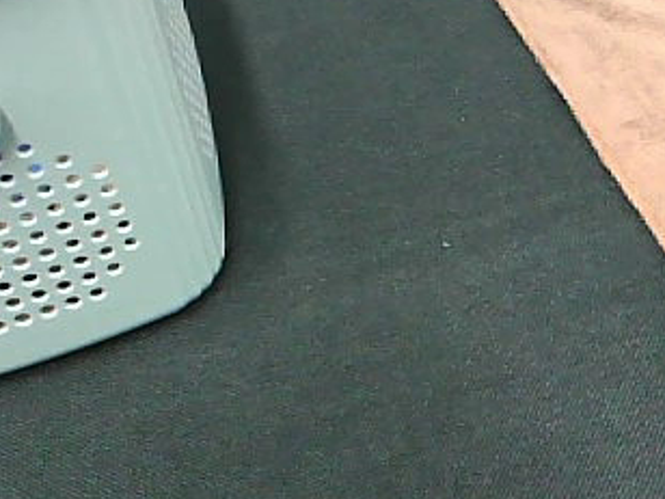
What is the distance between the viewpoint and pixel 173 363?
1.524 ft

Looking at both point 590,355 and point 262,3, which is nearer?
point 590,355

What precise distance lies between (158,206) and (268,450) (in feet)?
0.352

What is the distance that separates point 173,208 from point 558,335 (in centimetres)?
16.8

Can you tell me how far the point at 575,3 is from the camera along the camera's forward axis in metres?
0.600

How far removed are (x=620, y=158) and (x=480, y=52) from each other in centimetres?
11.1

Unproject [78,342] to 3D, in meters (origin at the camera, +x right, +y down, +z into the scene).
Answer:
(-0.109, 0.040, 0.467)

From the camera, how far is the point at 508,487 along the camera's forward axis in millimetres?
399

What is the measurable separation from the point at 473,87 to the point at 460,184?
0.073 metres

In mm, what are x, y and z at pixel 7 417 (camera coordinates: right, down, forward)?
(-136, 71, 457)

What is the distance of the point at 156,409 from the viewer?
1.472 feet

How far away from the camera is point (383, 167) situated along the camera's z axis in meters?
0.531

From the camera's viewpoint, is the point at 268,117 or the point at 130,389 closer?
the point at 130,389

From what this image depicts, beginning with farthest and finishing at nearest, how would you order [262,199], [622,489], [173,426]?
[262,199], [173,426], [622,489]

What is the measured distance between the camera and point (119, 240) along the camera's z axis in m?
0.435

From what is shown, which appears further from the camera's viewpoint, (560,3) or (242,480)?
(560,3)

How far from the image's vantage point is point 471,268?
0.477 metres

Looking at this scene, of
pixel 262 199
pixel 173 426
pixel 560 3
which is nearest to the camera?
pixel 173 426

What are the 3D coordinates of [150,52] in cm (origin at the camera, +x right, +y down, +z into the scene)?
(-6.6, -7.1, 39.7)

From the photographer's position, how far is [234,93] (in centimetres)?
58.6

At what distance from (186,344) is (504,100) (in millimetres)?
210

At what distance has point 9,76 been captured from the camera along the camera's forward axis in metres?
0.371

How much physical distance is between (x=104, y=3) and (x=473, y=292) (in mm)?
197
